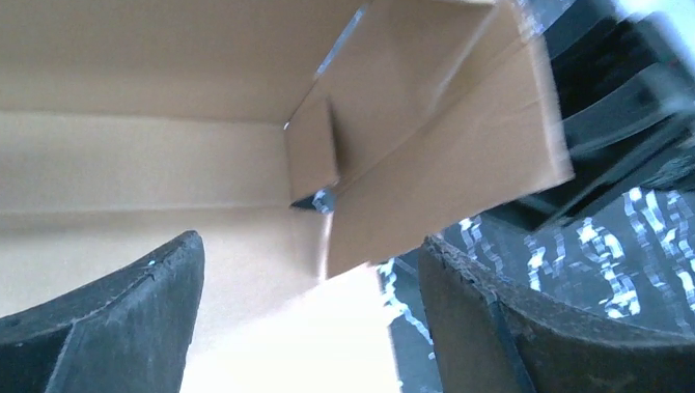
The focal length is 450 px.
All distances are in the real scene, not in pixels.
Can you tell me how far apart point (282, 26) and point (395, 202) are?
0.342 feet

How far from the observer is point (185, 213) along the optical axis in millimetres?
271

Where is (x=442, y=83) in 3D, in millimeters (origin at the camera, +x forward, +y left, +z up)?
(195, -40, 49)

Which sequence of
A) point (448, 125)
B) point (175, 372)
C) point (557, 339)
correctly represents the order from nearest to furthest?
point (557, 339) < point (175, 372) < point (448, 125)

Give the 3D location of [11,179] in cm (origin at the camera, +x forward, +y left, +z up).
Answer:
(23.1, 18.4, 0.9)

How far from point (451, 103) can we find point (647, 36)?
9.2 cm

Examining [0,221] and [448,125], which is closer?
[448,125]

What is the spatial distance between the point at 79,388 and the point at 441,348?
90 millimetres

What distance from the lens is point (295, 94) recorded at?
0.942 ft

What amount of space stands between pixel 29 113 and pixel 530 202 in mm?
281

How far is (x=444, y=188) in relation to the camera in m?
0.196

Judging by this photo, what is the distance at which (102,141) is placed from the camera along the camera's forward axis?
260mm

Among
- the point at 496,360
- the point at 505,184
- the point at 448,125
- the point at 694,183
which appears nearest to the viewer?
the point at 496,360

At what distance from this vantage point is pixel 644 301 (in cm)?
46.3

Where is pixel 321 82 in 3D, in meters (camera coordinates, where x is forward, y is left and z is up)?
(0.273, 0.016, 0.070)

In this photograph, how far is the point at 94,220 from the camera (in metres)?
0.245

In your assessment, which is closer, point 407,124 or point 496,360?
point 496,360

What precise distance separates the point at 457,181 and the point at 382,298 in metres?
0.154

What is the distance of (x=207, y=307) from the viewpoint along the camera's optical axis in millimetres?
261

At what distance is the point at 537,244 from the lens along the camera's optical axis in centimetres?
41.4

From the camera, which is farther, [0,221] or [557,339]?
[0,221]

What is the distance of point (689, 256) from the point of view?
52.7cm

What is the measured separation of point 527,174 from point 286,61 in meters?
0.149
